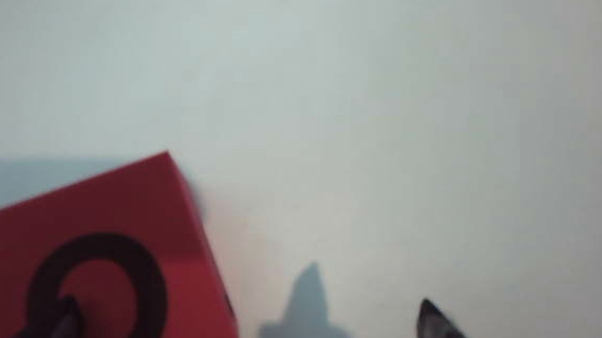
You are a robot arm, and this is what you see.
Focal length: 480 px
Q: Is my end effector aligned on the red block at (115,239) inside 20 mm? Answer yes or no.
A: no
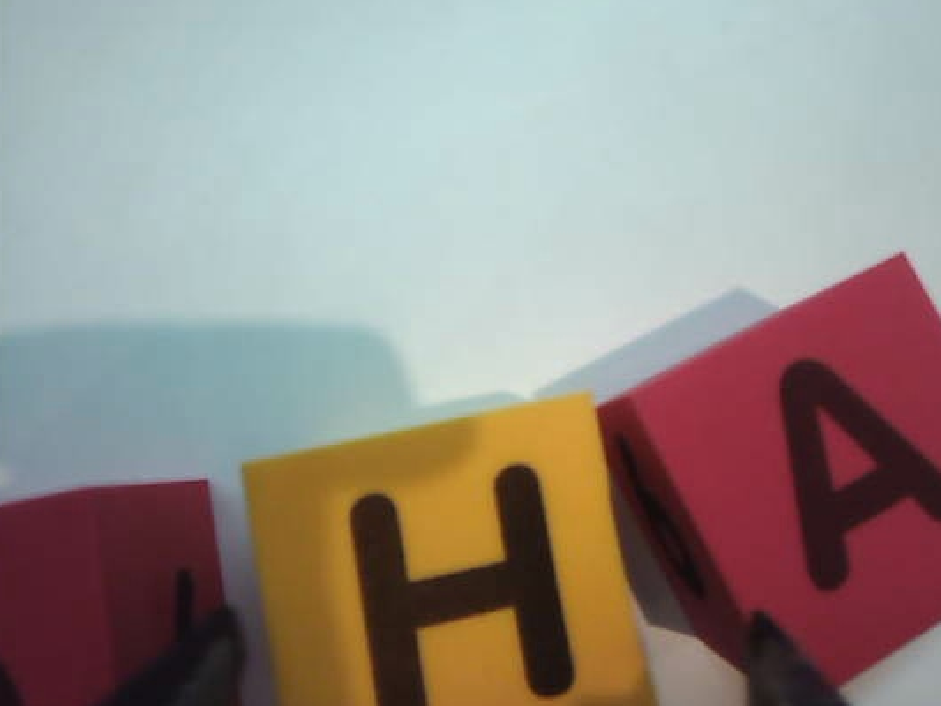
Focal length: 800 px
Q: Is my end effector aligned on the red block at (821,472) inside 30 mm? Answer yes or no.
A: no
